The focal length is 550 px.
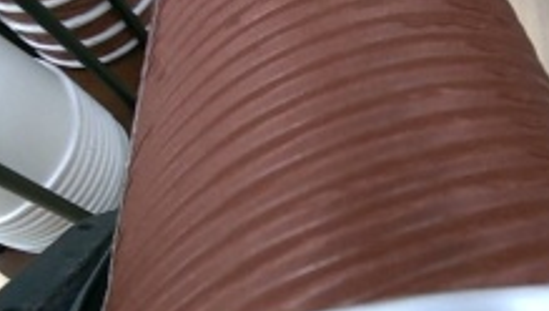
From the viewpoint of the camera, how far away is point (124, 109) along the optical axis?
27.2 cm

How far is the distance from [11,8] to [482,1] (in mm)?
230

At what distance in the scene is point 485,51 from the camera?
0.063 metres

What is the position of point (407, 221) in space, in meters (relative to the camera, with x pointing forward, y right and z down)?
(0.048, 0.012, 0.006)

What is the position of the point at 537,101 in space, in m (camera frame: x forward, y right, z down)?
(0.062, 0.031, -0.006)

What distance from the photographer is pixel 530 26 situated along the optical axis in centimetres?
25.0

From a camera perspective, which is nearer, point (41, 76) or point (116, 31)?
point (41, 76)

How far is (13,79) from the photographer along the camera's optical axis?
196 mm

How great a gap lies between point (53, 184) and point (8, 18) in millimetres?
94

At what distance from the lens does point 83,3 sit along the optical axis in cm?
25.1

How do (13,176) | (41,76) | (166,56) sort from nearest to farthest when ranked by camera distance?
(166,56), (13,176), (41,76)

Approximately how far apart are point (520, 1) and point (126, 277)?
0.827 feet

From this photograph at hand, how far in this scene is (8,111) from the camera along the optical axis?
0.192 meters

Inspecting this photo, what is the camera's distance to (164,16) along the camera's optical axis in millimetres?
81

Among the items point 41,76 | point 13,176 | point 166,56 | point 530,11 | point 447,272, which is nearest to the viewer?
point 447,272

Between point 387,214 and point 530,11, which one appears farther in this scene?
point 530,11

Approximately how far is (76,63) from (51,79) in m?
0.061

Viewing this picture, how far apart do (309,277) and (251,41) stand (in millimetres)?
30

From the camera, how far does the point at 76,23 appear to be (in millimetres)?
258

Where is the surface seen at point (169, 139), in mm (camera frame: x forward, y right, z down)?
(65, -12, -2)

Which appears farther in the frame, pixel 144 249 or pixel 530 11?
pixel 530 11

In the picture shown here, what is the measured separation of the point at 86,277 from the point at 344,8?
0.160 feet

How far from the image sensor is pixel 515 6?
25.7 cm
